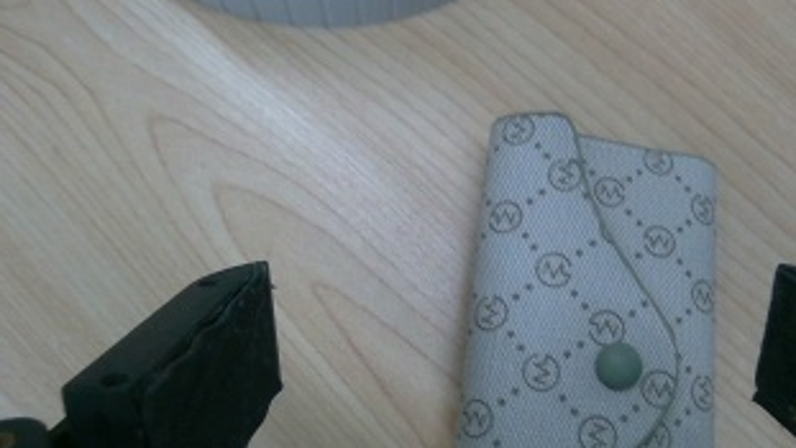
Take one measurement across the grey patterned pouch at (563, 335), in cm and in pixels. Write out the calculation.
True span ≈ 6.2 cm
Edge pixels: (472, 335), (712, 335)
Span in pixels = 712 − 472 = 240 px
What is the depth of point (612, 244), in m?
0.135
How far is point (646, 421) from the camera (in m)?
0.124
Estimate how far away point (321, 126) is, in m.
0.161
